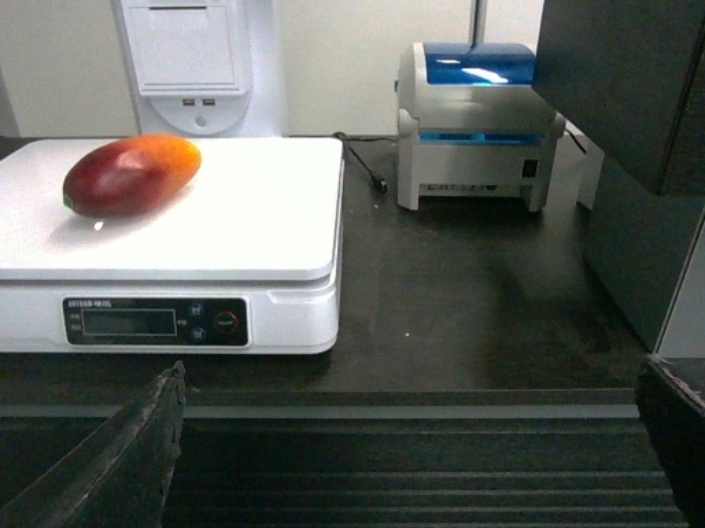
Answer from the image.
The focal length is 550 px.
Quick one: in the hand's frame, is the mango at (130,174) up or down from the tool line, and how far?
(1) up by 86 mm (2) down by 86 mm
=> 2
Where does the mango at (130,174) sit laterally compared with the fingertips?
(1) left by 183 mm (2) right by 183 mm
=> 1
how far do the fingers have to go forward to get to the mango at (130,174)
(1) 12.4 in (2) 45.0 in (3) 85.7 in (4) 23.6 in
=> 1
